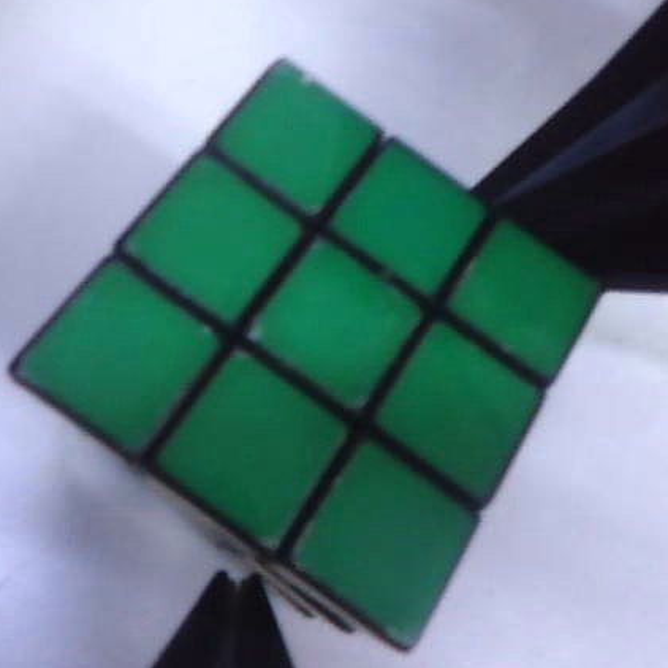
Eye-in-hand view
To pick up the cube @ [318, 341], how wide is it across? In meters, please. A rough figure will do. 0.05 meters
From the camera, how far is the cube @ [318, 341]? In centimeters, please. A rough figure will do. 8 centimeters
